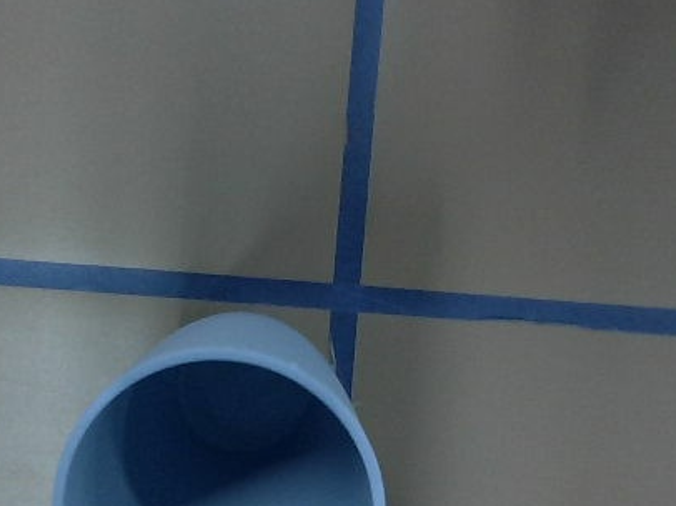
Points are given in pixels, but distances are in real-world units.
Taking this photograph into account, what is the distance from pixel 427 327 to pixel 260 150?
0.089 meters

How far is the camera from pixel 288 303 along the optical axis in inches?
11.10

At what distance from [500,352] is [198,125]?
0.138 meters

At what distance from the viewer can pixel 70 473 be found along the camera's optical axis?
0.592 feet

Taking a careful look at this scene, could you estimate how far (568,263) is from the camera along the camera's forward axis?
28.8 centimetres

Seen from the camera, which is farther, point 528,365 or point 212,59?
point 528,365

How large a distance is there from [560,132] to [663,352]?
90mm

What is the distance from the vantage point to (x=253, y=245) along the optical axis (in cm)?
27.9

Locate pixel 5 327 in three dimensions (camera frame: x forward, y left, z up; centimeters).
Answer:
(27.6, 12.3, -2.7)

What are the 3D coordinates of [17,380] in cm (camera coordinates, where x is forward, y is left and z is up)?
(27.9, 11.9, -4.7)

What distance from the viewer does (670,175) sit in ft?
0.941

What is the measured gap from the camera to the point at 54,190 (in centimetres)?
27.2

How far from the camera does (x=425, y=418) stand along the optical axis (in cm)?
29.1

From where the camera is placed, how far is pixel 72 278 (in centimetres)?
27.6

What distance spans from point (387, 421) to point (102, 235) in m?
0.126

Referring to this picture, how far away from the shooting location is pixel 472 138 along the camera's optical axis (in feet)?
0.920

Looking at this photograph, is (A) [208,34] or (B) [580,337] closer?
(A) [208,34]

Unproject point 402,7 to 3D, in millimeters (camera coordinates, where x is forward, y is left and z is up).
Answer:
(274, -22, 86)

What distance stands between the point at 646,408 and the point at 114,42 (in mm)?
236

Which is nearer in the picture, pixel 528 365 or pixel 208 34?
pixel 208 34

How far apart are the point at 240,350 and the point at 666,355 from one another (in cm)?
18.6
